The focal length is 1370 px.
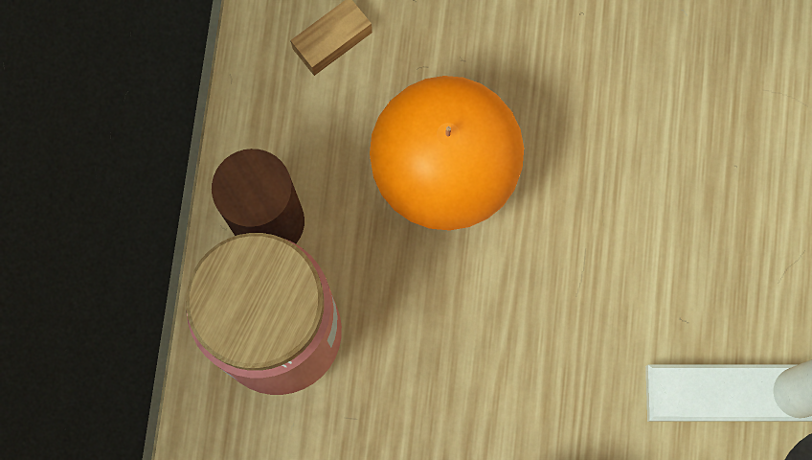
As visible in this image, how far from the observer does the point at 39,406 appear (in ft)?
3.698

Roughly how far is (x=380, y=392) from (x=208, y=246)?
0.415 ft

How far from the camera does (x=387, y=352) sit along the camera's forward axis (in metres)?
0.754

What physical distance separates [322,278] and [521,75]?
0.655 ft

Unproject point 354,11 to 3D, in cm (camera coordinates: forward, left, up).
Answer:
(77.9, 2.9, 12.4)

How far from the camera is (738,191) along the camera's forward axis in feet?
2.530

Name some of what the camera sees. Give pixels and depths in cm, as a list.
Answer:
- cylinder [258, 195]: 68.9 cm
- block [331, 35]: 77.6 cm

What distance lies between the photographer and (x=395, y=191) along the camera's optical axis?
715 mm

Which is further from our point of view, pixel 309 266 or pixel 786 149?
pixel 786 149

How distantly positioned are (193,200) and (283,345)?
0.167 metres

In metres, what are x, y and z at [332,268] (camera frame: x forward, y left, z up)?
(0.764, 0.041, -0.022)

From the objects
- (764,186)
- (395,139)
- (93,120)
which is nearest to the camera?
(395,139)

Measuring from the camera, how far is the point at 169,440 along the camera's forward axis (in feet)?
2.447

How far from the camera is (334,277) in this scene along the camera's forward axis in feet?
2.504

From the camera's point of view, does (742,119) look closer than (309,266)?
No

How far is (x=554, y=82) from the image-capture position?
2.575 ft

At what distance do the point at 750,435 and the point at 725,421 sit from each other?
1.7 cm

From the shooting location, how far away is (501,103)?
0.722 metres
